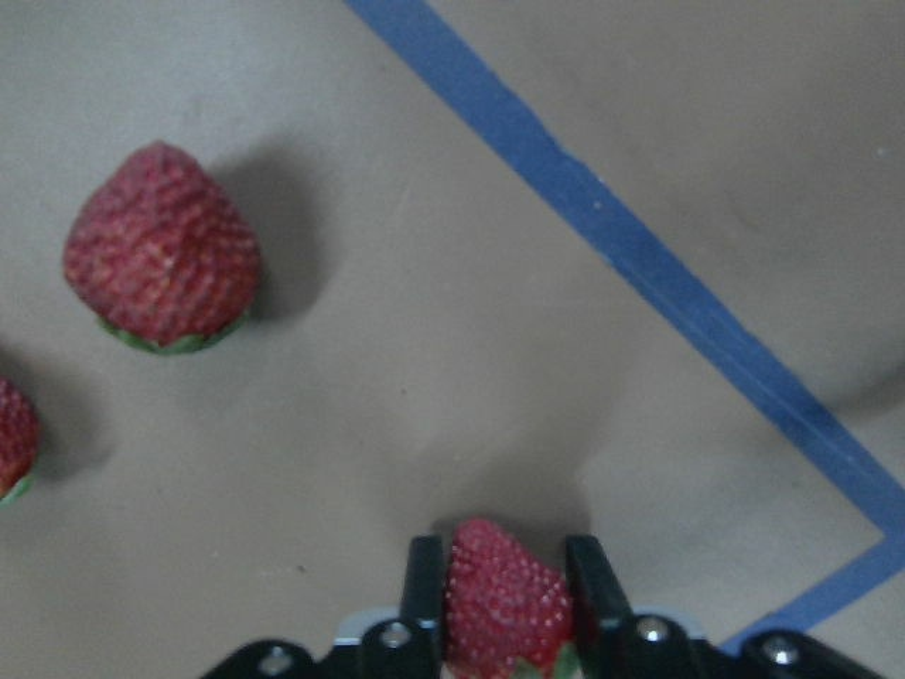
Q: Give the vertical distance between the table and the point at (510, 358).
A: approximately 0.0 cm
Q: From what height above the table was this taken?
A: approximately 12.8 cm
